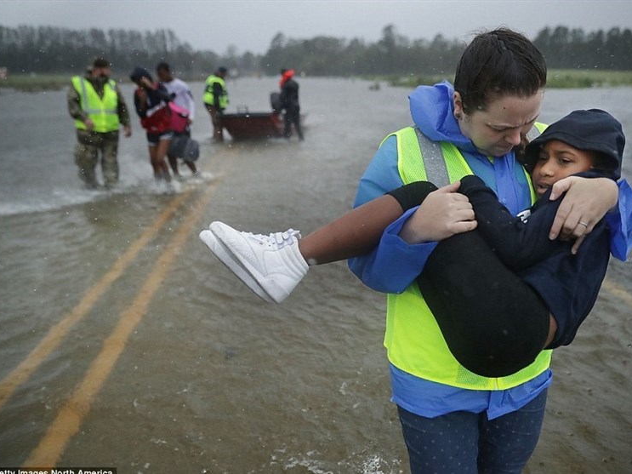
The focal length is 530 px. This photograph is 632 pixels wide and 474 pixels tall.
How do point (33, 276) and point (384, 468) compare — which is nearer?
point (384, 468)

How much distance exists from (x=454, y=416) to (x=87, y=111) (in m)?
8.21

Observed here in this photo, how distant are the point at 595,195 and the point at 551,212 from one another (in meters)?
0.11

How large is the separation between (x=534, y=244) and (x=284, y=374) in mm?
2385

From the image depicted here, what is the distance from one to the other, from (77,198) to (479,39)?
25.0 ft

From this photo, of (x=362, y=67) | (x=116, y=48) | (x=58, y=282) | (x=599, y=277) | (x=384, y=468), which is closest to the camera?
(x=599, y=277)

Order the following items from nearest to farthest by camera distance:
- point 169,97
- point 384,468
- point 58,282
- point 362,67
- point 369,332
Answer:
point 384,468 → point 369,332 → point 58,282 → point 169,97 → point 362,67

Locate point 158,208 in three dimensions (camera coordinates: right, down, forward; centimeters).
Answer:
(-218, -39, 740)

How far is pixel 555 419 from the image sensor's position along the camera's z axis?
3040 millimetres

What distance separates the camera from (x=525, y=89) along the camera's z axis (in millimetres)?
1422

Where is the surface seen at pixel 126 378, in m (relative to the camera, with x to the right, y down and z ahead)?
(-1.20, 0.90, 3.39)

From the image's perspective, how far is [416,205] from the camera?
4.74 ft

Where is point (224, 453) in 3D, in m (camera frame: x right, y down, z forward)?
(-0.47, 1.11, 2.74)

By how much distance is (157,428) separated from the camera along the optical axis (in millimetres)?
2908

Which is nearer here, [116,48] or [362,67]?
[116,48]

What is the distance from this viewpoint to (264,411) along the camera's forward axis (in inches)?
121

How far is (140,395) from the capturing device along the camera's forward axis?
321 centimetres

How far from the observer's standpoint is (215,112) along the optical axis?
49.2ft

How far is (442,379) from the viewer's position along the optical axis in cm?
157

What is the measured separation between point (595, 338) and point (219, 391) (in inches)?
107

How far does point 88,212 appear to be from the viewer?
716cm

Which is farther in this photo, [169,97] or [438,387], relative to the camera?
[169,97]

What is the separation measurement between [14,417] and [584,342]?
375 centimetres
